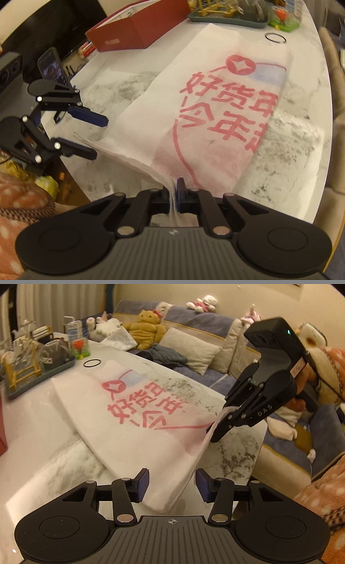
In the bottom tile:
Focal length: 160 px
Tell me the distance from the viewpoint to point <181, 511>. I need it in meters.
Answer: 0.171 meters
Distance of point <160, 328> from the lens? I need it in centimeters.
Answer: 122.6 centimeters
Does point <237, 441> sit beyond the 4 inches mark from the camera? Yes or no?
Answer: Yes
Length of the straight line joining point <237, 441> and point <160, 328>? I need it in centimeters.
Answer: 138.2 centimeters
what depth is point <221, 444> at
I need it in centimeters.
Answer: 25.4 centimeters
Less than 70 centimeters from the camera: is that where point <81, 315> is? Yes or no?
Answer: No
